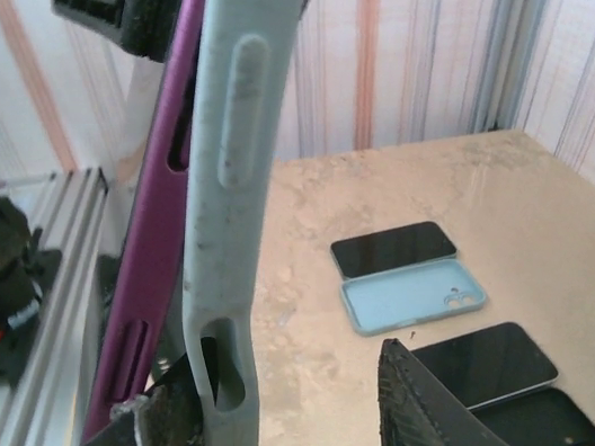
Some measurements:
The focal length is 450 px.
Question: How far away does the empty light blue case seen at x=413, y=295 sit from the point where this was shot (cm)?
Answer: It's roughly 49.9 cm from the lens.

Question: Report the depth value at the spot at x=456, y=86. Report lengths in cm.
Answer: The depth is 79.2 cm.

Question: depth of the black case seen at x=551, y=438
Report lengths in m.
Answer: Estimated at 0.372 m.

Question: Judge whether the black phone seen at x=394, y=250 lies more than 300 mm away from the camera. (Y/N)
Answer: Y

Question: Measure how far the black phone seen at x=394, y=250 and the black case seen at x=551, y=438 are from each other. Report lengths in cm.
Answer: They're about 24.8 cm apart.

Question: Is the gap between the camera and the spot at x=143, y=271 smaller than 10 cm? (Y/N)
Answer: Y

